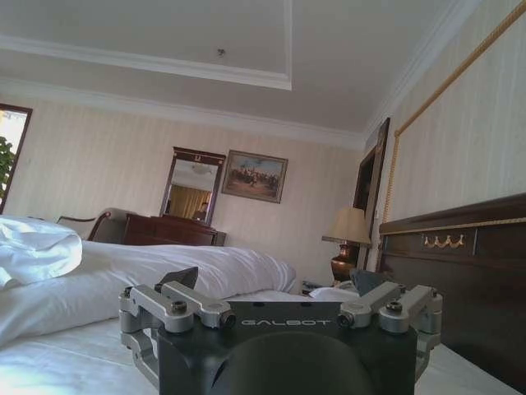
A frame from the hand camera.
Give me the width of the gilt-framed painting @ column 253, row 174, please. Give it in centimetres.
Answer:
79.3
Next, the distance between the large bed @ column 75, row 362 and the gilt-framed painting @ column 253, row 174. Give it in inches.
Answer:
145.2
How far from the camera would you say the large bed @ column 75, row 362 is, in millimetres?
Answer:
686
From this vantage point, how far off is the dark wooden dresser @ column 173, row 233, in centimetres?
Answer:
382.3
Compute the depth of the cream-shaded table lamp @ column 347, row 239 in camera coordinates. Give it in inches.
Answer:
106.2
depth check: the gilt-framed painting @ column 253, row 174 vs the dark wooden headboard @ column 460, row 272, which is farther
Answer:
gilt-framed painting
